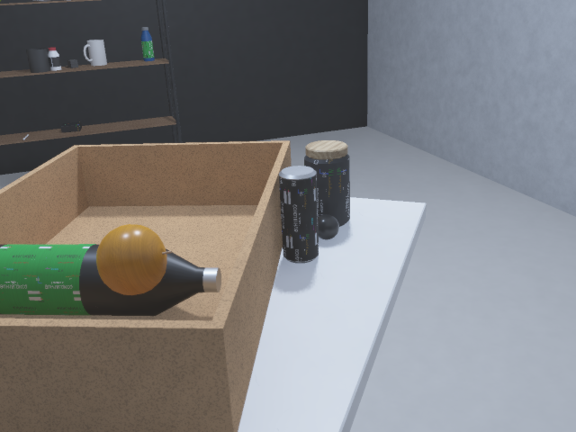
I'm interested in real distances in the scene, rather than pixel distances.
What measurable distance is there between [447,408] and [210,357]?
1.370 m

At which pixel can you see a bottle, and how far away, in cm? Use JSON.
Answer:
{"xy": [82, 286], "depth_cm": 67.0}

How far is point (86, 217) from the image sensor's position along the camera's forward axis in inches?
40.91

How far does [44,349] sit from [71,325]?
0.119 feet

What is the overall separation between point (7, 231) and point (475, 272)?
2000 mm

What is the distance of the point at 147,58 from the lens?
2689 mm

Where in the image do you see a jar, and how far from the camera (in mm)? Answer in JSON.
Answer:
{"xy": [331, 177], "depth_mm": 910}

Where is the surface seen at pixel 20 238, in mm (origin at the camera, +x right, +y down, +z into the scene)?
(-402, 33, 862)

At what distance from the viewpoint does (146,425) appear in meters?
0.511

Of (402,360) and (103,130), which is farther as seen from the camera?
(103,130)

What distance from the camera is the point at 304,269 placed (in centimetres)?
81.6

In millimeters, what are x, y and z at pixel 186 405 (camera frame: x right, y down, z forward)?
(-88, 164, 498)

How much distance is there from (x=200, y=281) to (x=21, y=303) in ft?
0.709

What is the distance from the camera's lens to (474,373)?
5.908ft

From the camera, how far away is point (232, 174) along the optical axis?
40.94 inches

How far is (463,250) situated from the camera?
2616 millimetres

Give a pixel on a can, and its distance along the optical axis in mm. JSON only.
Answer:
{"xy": [299, 213], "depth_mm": 801}

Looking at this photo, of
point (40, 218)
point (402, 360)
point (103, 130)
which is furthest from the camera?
point (103, 130)

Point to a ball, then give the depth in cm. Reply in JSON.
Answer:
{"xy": [328, 227], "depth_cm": 88.4}

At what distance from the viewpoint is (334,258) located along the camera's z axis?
84.4 cm
